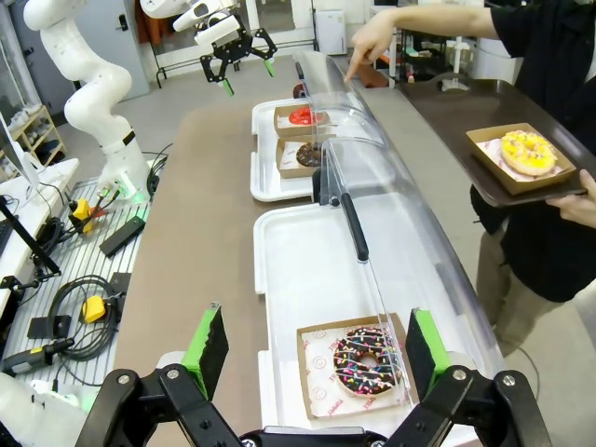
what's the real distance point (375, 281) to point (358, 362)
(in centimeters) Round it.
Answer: Roughly 13 centimeters.
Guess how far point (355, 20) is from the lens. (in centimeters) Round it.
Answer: Close to 379 centimeters.
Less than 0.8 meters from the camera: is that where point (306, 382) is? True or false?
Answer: True.
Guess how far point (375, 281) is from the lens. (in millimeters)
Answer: Close to 491 millimeters.
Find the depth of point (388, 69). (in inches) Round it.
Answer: Maybe 122 inches.
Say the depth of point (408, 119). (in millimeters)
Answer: 2552 millimeters or so.
